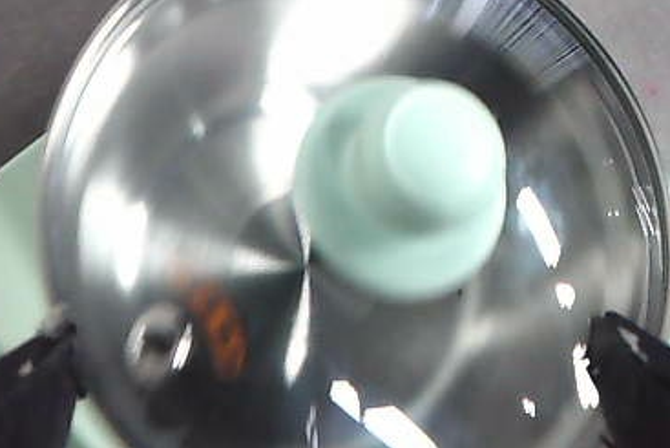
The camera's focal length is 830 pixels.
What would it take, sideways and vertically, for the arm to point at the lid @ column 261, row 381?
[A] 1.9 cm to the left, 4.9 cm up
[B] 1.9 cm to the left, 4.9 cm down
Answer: [B] 1.9 cm to the left, 4.9 cm down
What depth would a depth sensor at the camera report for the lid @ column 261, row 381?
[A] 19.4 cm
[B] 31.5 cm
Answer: [A] 19.4 cm
